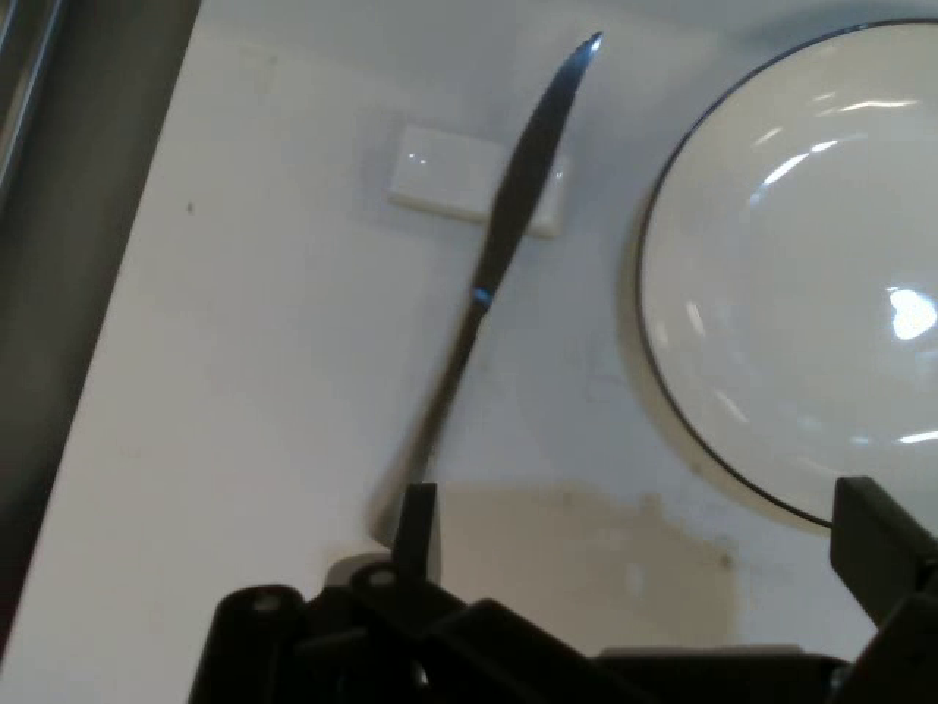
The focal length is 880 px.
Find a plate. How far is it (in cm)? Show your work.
Pixel: (808, 280)
Edges: (787, 56), (787, 508)
Size in the image = 508 - 56 = 452 px
Actual size: about 16.9 cm
Distance from the camera = focal length * actual size / size in the image = 880 * 16.9 / 452 = 32.9 cm
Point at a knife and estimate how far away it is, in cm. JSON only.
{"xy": [499, 263], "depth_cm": 37.7}
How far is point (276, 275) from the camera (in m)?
0.402
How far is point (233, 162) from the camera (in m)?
0.412
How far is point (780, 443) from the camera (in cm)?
34.1
